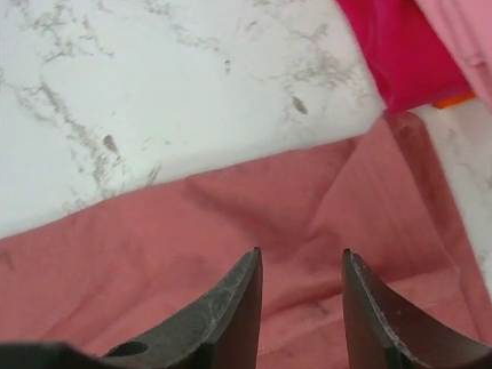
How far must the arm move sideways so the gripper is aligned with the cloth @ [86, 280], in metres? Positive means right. -0.137
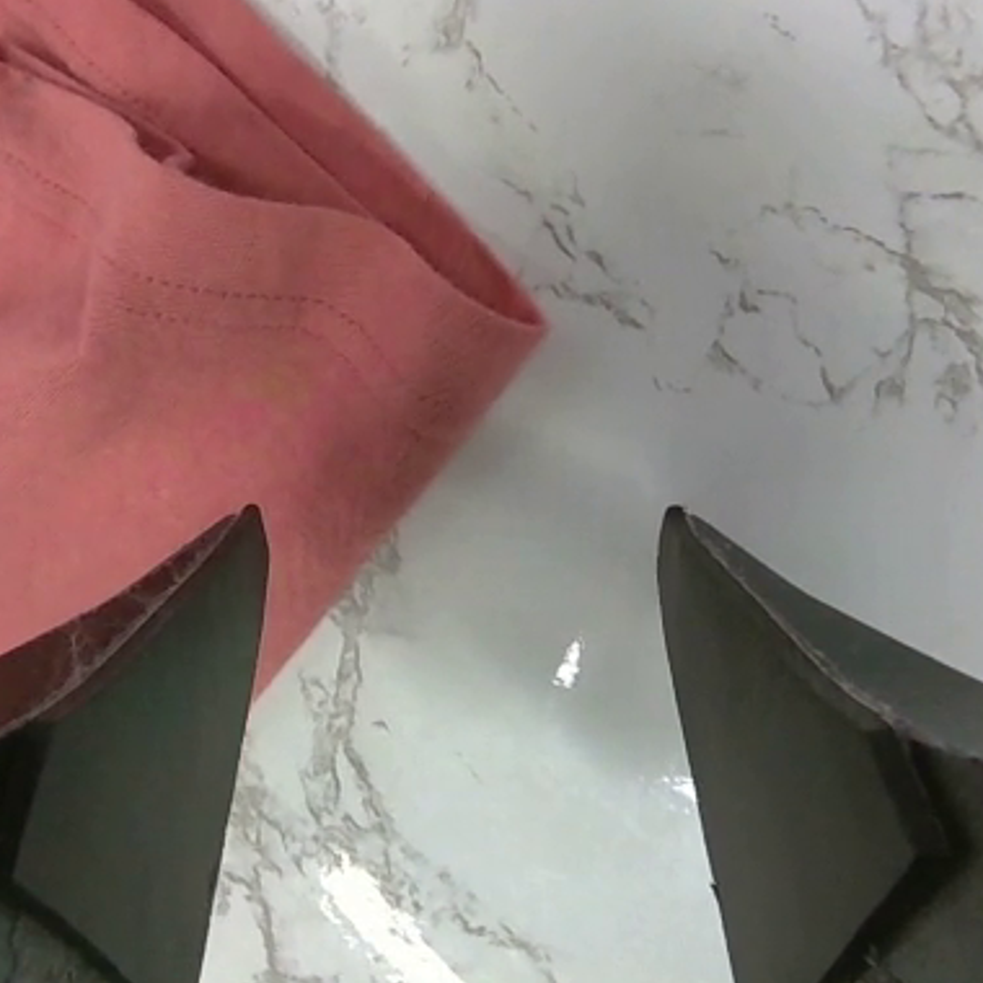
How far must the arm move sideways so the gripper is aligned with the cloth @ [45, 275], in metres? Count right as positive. -0.077
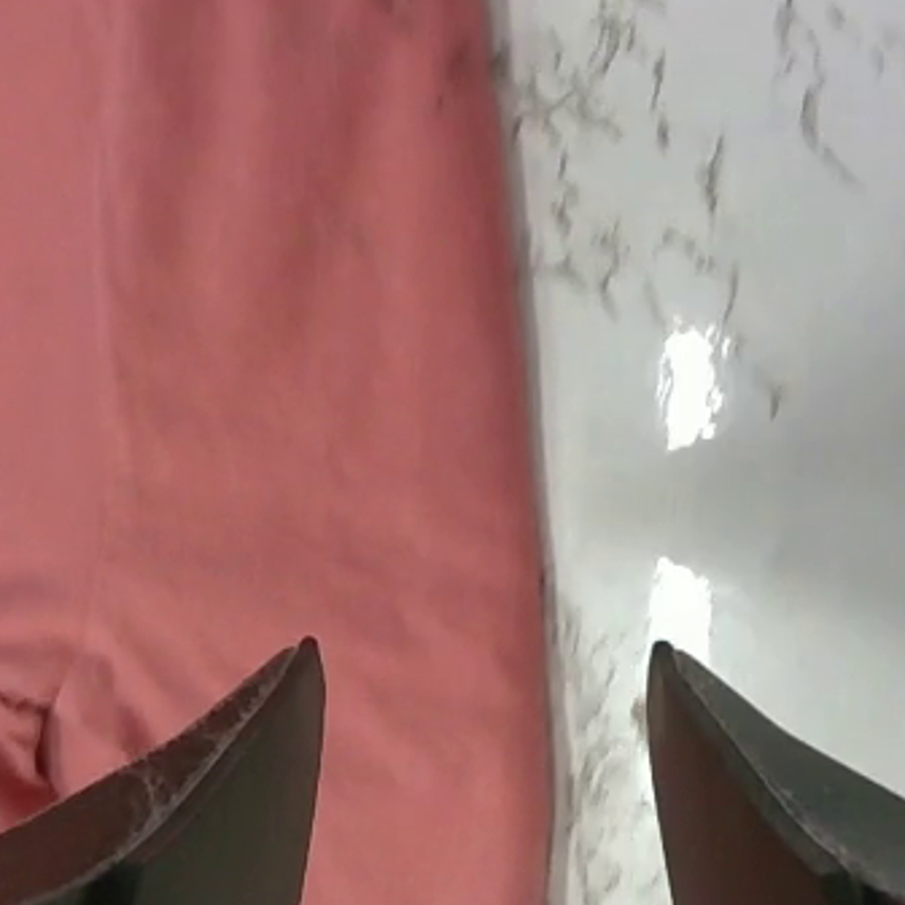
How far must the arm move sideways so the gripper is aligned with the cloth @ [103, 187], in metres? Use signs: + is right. -0.079
